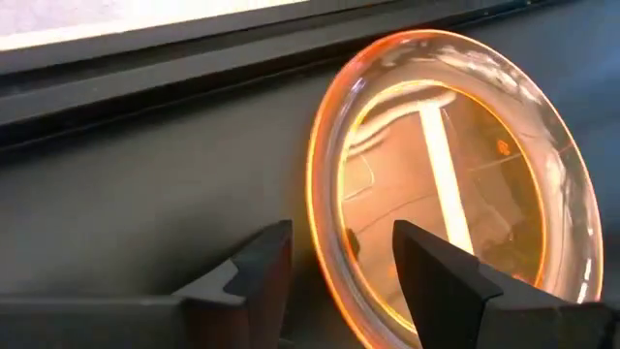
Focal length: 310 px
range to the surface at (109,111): 92 mm
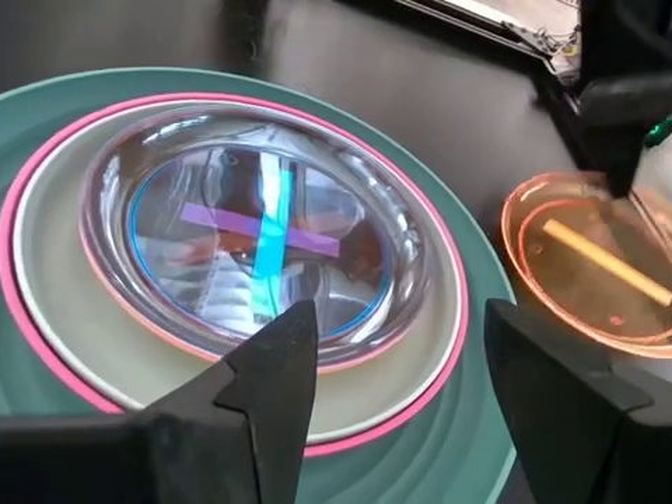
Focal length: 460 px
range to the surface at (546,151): 429 mm
